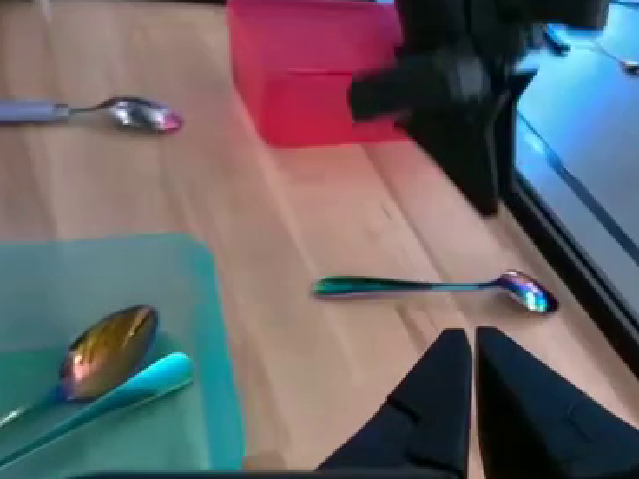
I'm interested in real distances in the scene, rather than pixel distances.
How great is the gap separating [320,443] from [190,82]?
0.33m

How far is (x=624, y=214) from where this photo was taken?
1949mm

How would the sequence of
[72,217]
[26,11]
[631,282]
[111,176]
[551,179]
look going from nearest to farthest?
1. [72,217]
2. [111,176]
3. [26,11]
4. [631,282]
5. [551,179]

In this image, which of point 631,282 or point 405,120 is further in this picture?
point 631,282

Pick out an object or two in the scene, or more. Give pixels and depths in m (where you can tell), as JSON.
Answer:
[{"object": "pink bin", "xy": [313, 65]}, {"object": "teal-handled spoon", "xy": [434, 290], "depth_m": 0.374}]

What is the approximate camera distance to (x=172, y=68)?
1.649ft

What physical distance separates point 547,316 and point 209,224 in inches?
9.40

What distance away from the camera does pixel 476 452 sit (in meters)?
0.27

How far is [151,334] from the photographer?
0.983ft

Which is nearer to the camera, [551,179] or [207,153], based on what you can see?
[207,153]

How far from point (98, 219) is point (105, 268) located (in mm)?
93

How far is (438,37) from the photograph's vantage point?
11.12 inches

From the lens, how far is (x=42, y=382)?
291mm

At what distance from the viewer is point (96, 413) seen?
278 mm

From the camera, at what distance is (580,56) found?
2.90 m

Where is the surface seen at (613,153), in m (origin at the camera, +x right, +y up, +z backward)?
(1.257, 0.372, -2.239)

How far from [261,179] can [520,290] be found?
202 millimetres

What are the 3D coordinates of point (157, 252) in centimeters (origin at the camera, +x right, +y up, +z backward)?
(-7.6, -0.7, -28.7)
